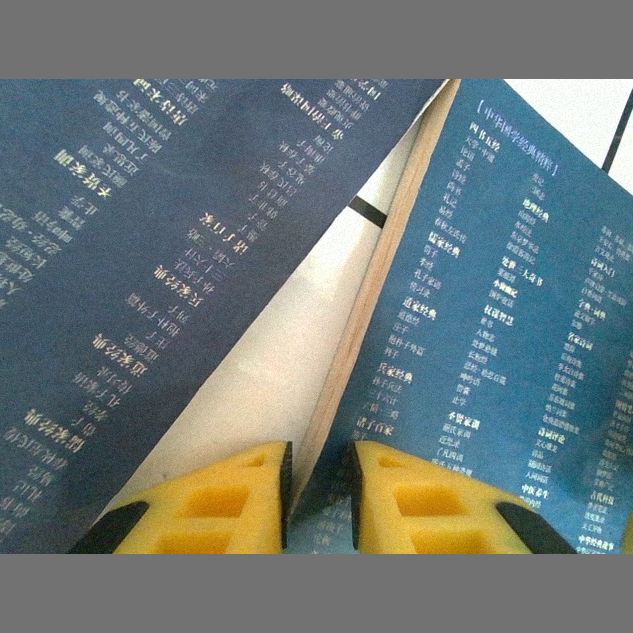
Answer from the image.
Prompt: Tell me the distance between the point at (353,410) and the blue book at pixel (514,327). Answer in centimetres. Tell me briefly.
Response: Straight line: 5.3 cm.

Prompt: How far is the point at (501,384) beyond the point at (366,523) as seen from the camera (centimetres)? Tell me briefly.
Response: Looks like 4.1 cm.

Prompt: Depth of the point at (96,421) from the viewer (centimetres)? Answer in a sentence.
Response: The depth is 7.6 cm.

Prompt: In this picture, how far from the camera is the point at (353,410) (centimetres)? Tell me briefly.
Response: 9.2 cm or so.

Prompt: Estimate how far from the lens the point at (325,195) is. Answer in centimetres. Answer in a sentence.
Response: It's 8.9 cm away.

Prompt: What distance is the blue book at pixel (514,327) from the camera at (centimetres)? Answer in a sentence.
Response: That's 10.8 cm.

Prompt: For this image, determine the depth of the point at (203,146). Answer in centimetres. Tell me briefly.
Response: Close to 8.1 cm.

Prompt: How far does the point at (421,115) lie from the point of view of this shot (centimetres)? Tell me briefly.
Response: Approximately 10.6 cm.

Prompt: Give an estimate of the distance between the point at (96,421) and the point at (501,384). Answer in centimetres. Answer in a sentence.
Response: It's about 9.9 cm.

